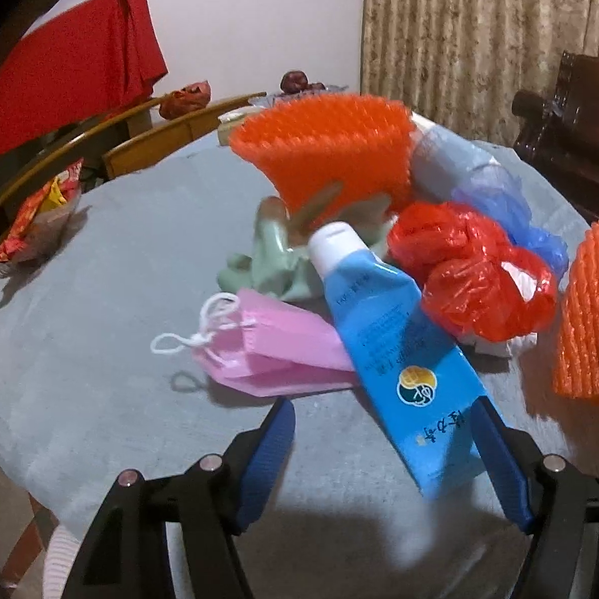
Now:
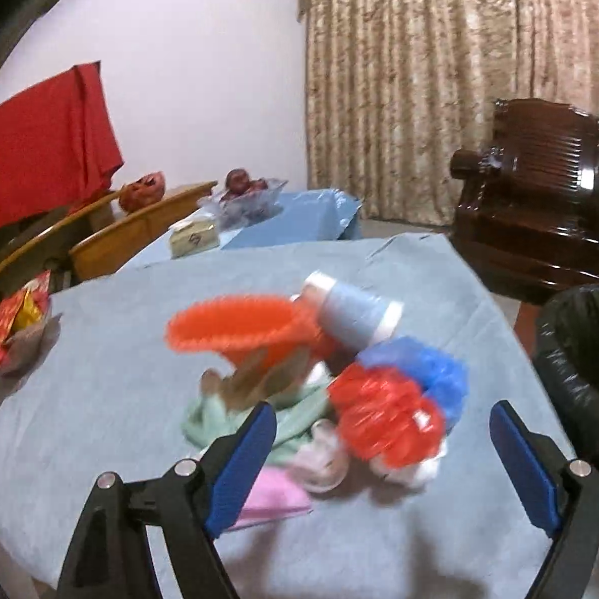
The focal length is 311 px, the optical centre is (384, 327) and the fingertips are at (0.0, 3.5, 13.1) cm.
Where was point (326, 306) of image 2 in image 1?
[423, 146]
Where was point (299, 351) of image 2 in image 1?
[380, 196]
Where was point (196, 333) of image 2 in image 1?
[272, 134]
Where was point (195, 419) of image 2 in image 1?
[240, 266]
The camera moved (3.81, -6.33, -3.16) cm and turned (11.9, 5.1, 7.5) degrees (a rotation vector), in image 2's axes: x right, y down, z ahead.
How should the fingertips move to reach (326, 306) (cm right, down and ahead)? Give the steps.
In image 1: (423, 146)
Lens distortion: too large to triangulate
Depth ~ 22.4 cm
Right of the camera = (x - centre x) * depth / focal length = (326 - 384) * 22.4 / 311 = -4.2 cm
Down from the camera = (y - centre y) * depth / focal length = (306 - 327) * 22.4 / 311 = -1.5 cm
Offset = (right, down, depth) - fingertips = (-4.2, -1.5, 22.4) - (0.0, 3.5, 13.1) = (-4.2, -5.0, 9.3) cm
Between the fingers? no
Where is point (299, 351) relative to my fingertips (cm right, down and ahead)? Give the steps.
In image 1: (380, 196)
Lens distortion: too large to triangulate
Depth ~ 24.2 cm
Right of the camera ~ -6.8 cm
Down from the camera ~ 1.9 cm
Offset = (right, down, depth) - fingertips = (-6.8, 1.9, 24.2) - (0.0, 3.5, 13.1) = (-6.8, -1.6, 11.1) cm
Between the fingers? no
